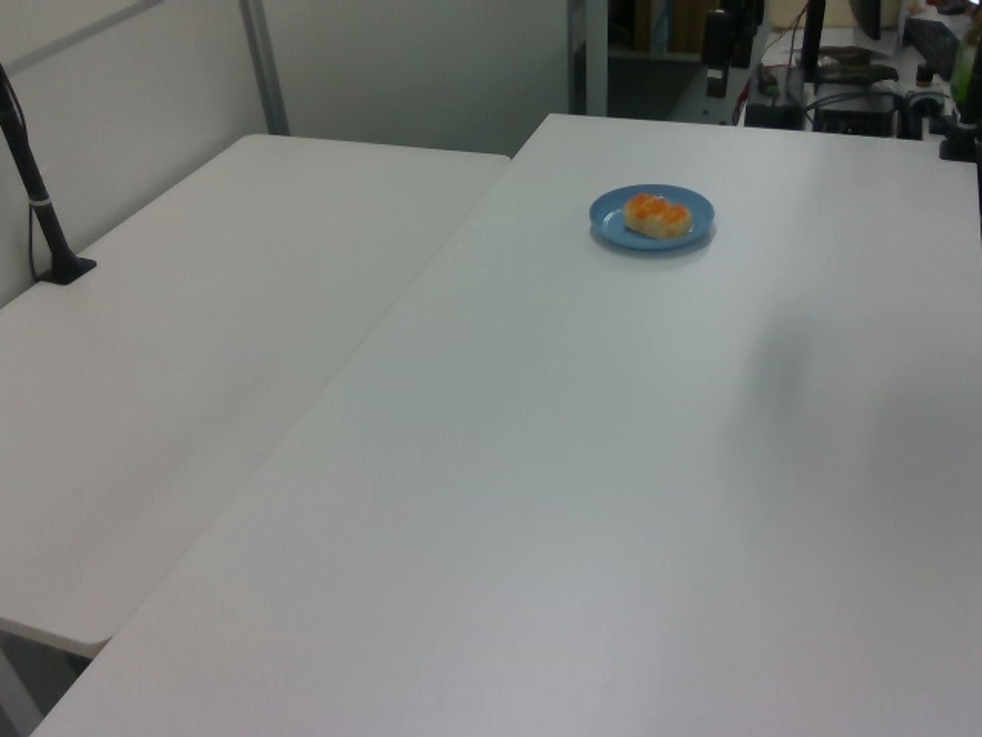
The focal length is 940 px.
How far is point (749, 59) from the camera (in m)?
1.142
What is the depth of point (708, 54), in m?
1.049
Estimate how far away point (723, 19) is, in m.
1.017
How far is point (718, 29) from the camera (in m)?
1.026
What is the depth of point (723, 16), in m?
1.016
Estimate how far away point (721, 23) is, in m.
1.021
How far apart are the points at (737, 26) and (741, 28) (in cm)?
0.7
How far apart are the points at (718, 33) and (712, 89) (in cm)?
6.9
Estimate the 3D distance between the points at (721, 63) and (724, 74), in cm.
3.4
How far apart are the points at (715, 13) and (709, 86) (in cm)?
8.8
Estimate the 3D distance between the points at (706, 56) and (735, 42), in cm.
3.9
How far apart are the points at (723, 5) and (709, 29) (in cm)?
3.7
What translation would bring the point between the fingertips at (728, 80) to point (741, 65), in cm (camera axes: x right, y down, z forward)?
2.4, -2.7, 2.6
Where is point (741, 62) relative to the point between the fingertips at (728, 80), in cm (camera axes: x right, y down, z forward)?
2.3, -3.0, 2.4
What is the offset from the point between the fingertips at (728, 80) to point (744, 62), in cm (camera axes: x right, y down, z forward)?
2.6, -2.9, 2.2
